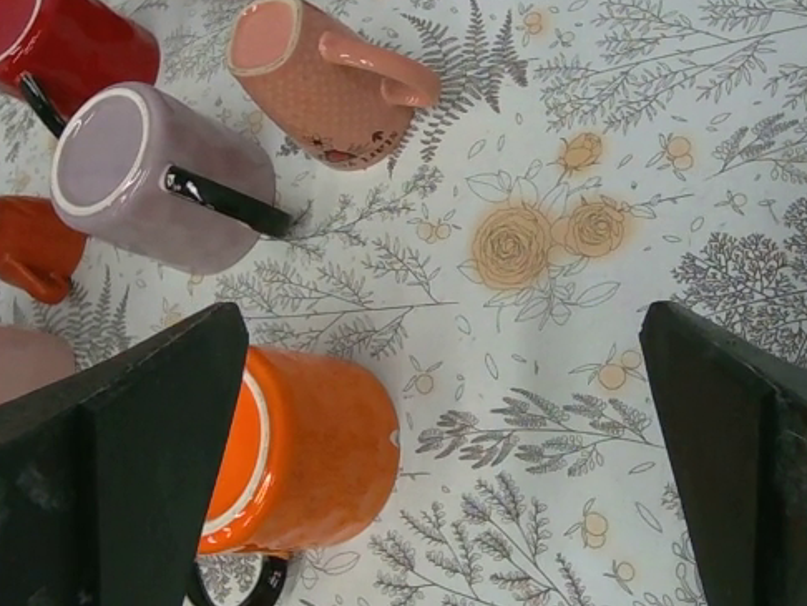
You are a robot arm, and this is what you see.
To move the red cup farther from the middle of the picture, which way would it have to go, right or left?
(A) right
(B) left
(B) left
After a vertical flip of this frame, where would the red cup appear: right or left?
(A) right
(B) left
(B) left
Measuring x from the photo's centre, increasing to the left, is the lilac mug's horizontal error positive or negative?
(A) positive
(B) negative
(A) positive
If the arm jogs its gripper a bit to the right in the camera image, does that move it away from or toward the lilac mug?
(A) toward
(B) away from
(B) away from
